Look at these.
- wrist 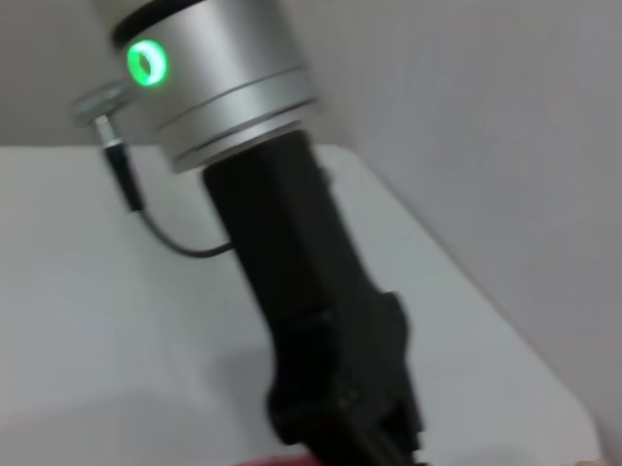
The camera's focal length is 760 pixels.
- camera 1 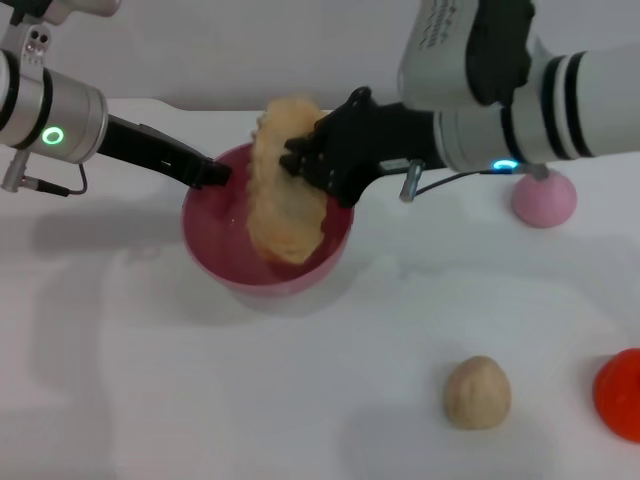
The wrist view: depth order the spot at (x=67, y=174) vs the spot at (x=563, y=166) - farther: spot at (x=67, y=174)
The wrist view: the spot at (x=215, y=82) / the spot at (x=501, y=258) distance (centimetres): 40.2
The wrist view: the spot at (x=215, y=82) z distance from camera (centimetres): 24.1
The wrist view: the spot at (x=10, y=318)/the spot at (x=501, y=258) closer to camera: spot at (x=10, y=318)
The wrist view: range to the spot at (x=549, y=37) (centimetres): 53.0
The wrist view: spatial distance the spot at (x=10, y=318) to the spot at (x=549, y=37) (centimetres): 39.7
